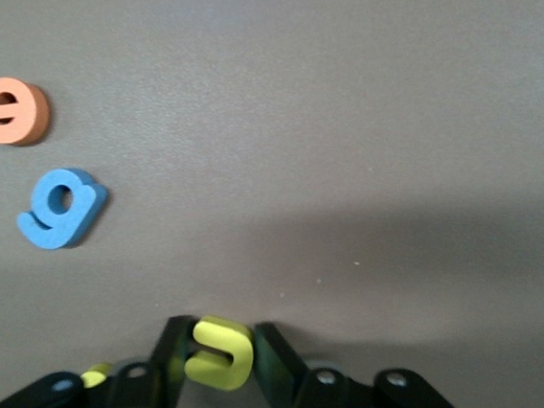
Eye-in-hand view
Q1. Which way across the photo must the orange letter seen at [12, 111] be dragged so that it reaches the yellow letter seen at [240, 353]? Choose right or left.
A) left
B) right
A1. B

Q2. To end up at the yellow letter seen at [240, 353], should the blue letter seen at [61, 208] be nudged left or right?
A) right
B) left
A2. A

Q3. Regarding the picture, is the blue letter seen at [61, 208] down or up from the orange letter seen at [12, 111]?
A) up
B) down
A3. B

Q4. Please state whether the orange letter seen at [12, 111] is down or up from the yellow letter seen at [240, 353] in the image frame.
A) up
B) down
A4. A

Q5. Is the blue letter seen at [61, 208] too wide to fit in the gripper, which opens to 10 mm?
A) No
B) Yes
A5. B

